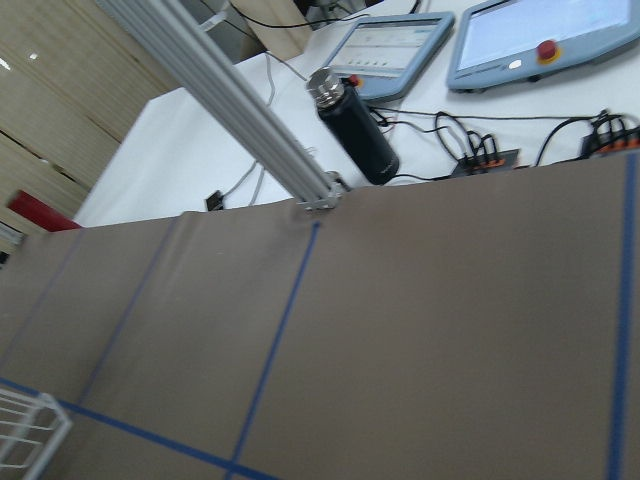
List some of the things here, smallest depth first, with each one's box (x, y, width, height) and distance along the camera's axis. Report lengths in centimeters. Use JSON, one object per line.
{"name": "aluminum profile beam", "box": [98, 0, 243, 208], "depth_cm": 50.2}
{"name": "black power strip", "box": [580, 127, 60, 31], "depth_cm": 57.9}
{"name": "black power strip", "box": [446, 149, 76, 29], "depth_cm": 66.7}
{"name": "black thermos bottle", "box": [307, 67, 92, 118], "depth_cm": 70.5}
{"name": "red object", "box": [537, 40, 21, 21], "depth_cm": 71.0}
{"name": "white wire rack", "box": [0, 389, 72, 91], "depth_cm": 84.2}
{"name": "red object", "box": [7, 190, 75, 42], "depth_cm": 131.1}

